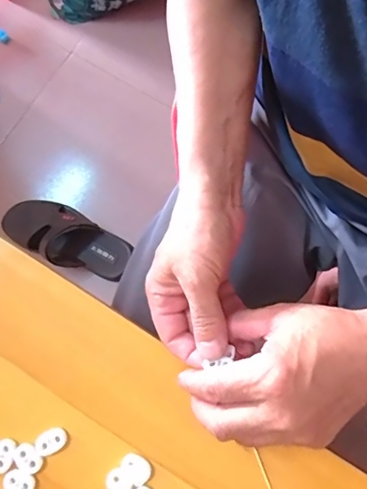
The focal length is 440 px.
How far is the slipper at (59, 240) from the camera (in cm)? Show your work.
Opposite edges: (10, 208), (123, 273)
True size across the line of sight ≈ 24.5 cm
Size in the image = sqrt((123 - 10)^2 + (273 - 208)^2) = 130 px
Distance from the camera = focal length * true size / size in the image = 440 * 24.5 / 130 = 82.9 cm
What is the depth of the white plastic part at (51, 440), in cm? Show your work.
Opposite edges: (35, 450), (67, 434)
True size across the line of sight ≈ 2.7 cm
Size in the image = sqrt((67 - 35)^2 + (450 - 434)^2) = 36 px
Distance from the camera = focal length * true size / size in the image = 440 * 2.7 / 36 = 33.0 cm
